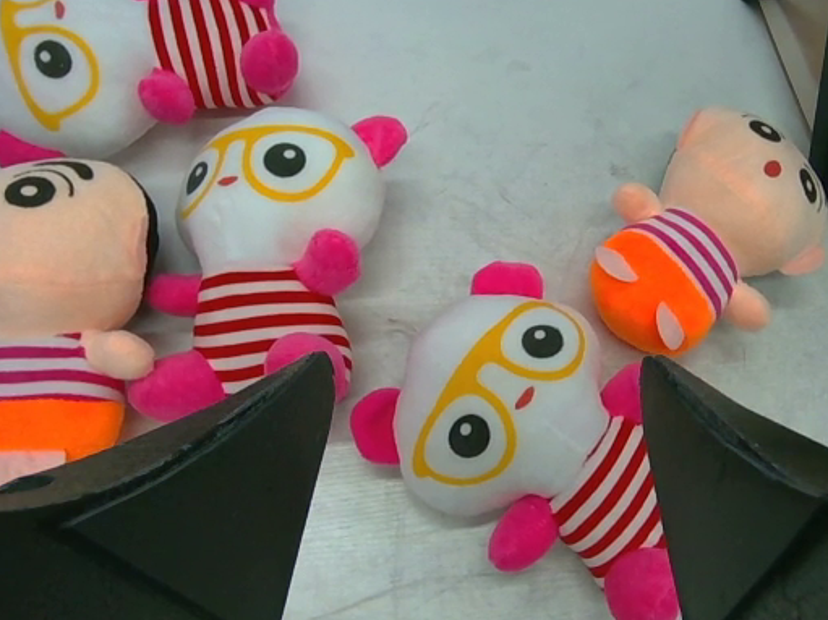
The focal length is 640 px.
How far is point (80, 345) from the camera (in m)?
0.31
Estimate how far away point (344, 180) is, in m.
0.34
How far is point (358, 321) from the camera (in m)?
0.40
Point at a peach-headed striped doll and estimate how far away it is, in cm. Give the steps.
Location: (738, 209)
Edge pixels: (614, 333), (797, 150)
Apparent size = sqrt((797 - 614)^2 + (333 - 150)^2) = 259 px
True size ≈ 16.1 cm
Depth = focal length * true size / apparent size = 640 * 16.1 / 259 = 39.8 cm
